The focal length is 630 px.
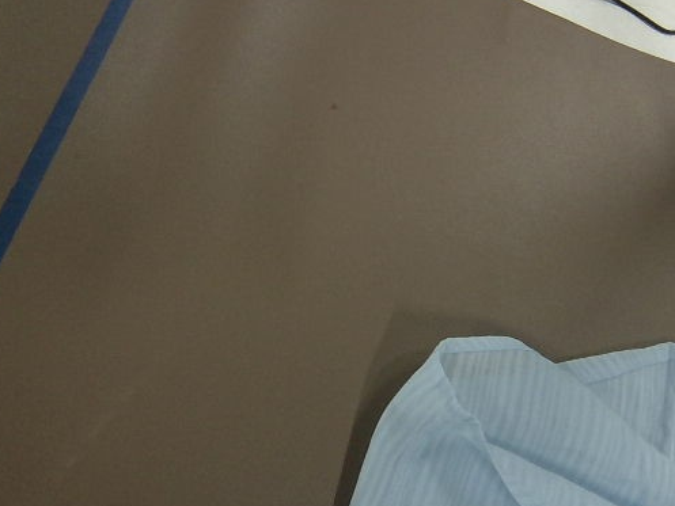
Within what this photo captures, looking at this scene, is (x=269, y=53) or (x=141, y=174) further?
(x=269, y=53)

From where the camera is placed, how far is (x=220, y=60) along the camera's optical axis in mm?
331

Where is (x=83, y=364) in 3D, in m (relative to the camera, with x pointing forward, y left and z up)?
(0.281, 0.110, -0.048)

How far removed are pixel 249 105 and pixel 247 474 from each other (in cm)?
18.0

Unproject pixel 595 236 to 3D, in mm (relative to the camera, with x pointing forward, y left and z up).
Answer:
(349, -145, 9)

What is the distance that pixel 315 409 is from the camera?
0.295 m

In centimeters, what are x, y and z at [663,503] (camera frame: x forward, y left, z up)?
(31.3, -16.5, -12.8)

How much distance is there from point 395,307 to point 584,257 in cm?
11.4

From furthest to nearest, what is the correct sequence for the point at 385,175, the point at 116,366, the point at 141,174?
1. the point at 385,175
2. the point at 141,174
3. the point at 116,366

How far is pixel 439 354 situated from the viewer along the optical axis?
1.002 feet

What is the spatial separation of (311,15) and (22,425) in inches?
9.72

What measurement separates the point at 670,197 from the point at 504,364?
15.2 cm

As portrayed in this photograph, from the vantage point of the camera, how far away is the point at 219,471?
0.917 ft

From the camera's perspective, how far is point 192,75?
32.5 centimetres

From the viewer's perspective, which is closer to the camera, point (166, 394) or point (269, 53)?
point (166, 394)

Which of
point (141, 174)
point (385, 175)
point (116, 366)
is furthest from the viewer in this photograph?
point (385, 175)

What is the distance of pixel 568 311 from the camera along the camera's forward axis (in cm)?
33.4

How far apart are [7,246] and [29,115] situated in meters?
0.064

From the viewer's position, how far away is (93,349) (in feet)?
0.928

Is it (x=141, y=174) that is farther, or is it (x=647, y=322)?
(x=647, y=322)

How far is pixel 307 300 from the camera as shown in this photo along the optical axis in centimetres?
30.7

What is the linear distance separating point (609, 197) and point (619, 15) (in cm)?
25.7

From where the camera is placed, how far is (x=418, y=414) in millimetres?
300
